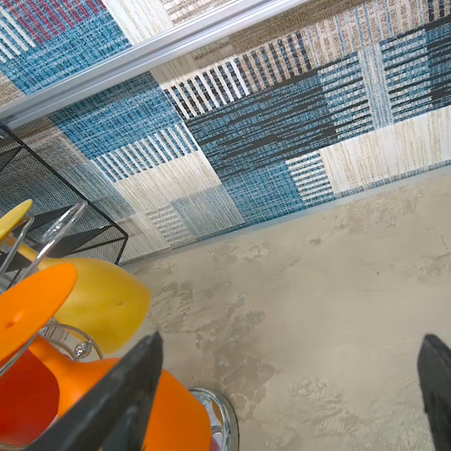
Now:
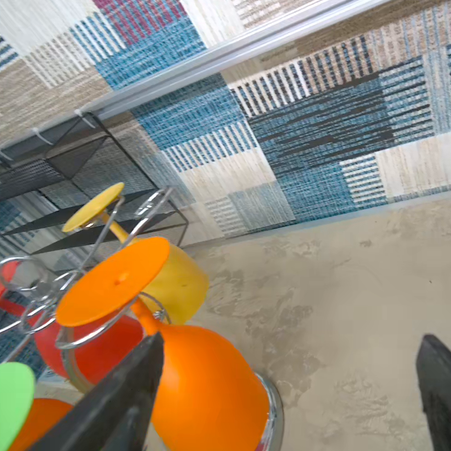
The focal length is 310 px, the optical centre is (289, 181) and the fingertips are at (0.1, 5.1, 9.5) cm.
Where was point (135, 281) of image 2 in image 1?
[33, 319]
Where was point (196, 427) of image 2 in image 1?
out of view
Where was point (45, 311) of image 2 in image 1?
out of view
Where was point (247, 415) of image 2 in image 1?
[187, 447]
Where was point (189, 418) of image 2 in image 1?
out of view
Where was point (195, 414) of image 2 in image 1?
out of view
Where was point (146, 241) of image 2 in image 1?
[51, 269]
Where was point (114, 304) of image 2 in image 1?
[4, 351]
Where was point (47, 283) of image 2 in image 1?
out of view
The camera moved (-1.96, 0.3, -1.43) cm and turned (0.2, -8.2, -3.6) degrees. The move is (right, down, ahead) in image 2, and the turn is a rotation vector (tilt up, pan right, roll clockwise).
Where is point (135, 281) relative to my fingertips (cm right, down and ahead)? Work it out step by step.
Same point in image 1: (33, 319)
Lens distortion: small
Corrected for the turn = (33, 319) rotated by (-0.2, 8.2, 3.6) degrees = (93, 293)
Shift in x = 93 - 135 = -42 px
Pixels from centre = 93 - 289 = -196 px
Depth = (focal length * move right - pixels from centre * move ahead) / shift = (310 * (-1.96) - (-196) * (-1.43)) / (-42) = (-607.6 - 280.28) / (-42) = -887.88 / (-42) = 21.1 cm
Right of the camera ~ -10.5 cm
Down from the camera ~ 6.4 cm
From the fingertips = (right, down, depth) - fingertips = (-10.5, 6.4, 21.1) - (0.1, 5.1, 9.5) = (-10.6, 1.3, 11.6) cm
If I closed now, would that point be between the fingertips? no
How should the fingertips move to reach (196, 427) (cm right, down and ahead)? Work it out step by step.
Same point in image 1: out of view, so can't triangulate
Estimated depth ~ 23.3 cm
Right of the camera ~ -7.1 cm
Down from the camera ~ 17.3 cm
From the fingertips = (right, down, depth) - fingertips = (-7.1, 17.3, 23.3) - (0.1, 5.1, 9.5) = (-7.2, 12.2, 13.8) cm
If I closed now, would that point be between the fingertips? no
